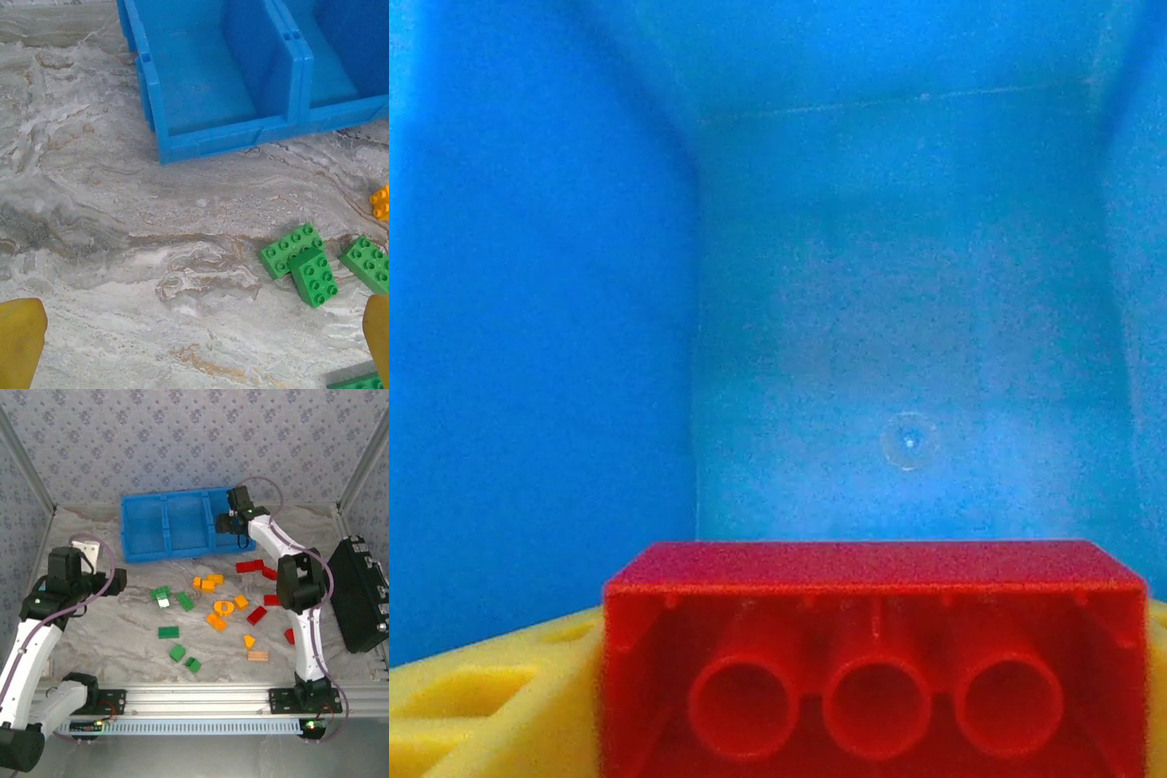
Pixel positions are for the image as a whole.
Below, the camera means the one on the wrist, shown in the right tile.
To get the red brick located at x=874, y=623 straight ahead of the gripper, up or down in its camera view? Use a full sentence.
To be aimed dead at the red brick located at x=874, y=623, I should move in my camera view up.
